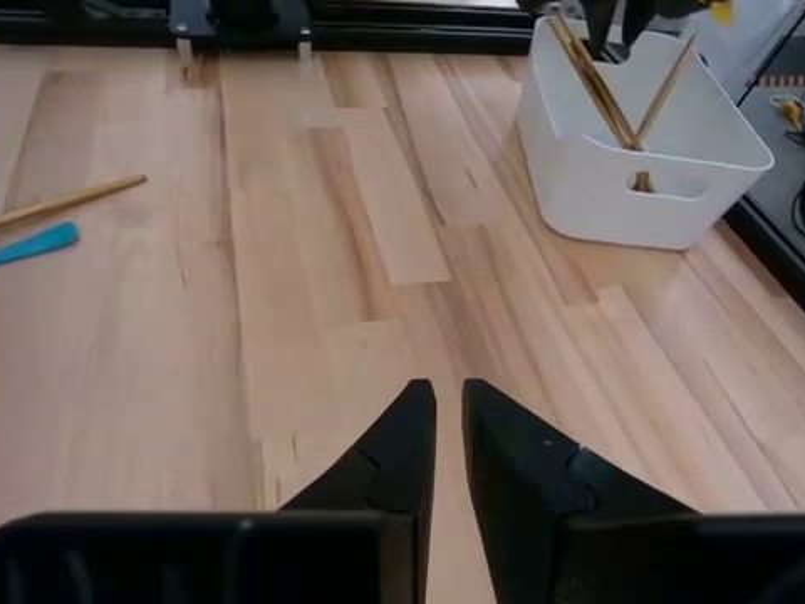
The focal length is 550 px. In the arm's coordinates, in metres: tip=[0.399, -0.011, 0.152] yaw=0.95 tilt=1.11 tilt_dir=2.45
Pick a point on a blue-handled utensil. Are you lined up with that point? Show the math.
Blue-handled utensil: at (59, 235)
Spot straight below the gripper: below the image
Gap right in the image ~ -0.202 m
Gap up in the image ~ 0.193 m
Image right, in the arm's axes = (cos(yaw), sin(yaw)) = (cos(0.95), sin(0.95)) = (0.582, 0.813)
Image up, in the arm's axes = (-sin(yaw), cos(yaw)) = (-0.813, 0.582)
Move = gap right * image right + gap up * image up = -0.202 * (0.582, 0.813) + 0.193 * (-0.813, 0.582) = (-0.274, -0.052) m
New position = tip + move = (0.399, -0.011) + (-0.274, -0.052) = (0.125, -0.063) m
Length of the move = sqrt((-0.274)**2 + (-0.052)**2) = 0.279 m
Lined up (within 0.02 m)? 0.279 >= 0.02, so no
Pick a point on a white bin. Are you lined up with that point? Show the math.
White bin: at (721, 148)
Spot straight below the gripper: below the image
Gap right in the image ~ 0.237 m
Gap up in the image ~ 0.290 m
Image right, in the arm's axes = (cos(yaw), sin(yaw)) = (cos(0.95), sin(0.95)) = (0.582, 0.813)
Image up, in the arm's axes = (-sin(yaw), cos(yaw)) = (-0.813, 0.582)
Move = gap right * image right + gap up * image up = 0.237 * (0.582, 0.813) + 0.290 * (-0.813, 0.582) = (-0.098, 0.361) m
New position = tip + move = (0.399, -0.011) + (-0.098, 0.361) = (0.301, 0.350) m
Length of the move = sqrt((-0.098)**2 + 0.361**2) = 0.374 m
Lined up (within 0.02 m)? 0.374 >= 0.02, so no
